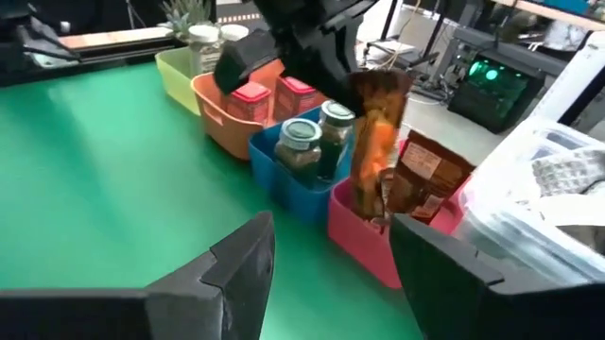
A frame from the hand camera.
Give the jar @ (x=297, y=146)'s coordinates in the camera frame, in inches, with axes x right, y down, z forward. (-0.4, -1.0, 13.0)
